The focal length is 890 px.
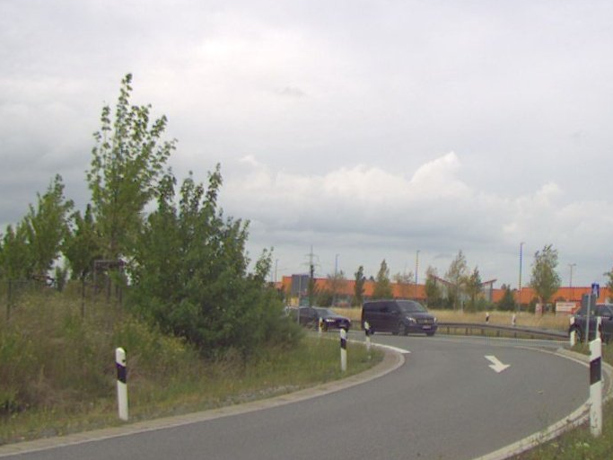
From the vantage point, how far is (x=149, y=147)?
2326cm

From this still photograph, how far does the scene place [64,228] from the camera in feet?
132

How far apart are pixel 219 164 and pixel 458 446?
15682 millimetres

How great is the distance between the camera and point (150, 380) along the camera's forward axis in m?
16.6

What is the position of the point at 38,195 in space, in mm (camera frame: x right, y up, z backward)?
(-10985, 1339, -36321)

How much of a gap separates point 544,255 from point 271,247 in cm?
5182

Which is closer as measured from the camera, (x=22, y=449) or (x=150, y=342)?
(x=22, y=449)

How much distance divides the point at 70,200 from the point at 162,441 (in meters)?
31.8

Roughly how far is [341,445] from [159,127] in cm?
1624

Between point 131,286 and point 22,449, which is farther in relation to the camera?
point 131,286

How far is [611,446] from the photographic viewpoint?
8.44m

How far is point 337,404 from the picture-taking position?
13.7 m

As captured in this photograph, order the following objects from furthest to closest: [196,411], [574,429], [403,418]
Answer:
[196,411] > [403,418] > [574,429]

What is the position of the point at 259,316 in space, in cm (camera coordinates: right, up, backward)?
(-131, -230, -2448)

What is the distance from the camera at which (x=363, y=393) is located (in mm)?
15347

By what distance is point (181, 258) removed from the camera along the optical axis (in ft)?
73.8

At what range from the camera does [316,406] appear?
13531mm

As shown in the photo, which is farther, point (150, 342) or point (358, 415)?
point (150, 342)

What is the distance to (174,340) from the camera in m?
20.4

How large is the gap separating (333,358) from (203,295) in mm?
4657

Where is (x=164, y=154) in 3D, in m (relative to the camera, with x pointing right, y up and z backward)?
(-3.83, 1.93, -24.14)

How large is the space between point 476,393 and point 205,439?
6.27 metres

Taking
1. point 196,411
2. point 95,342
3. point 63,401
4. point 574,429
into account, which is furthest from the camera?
point 95,342
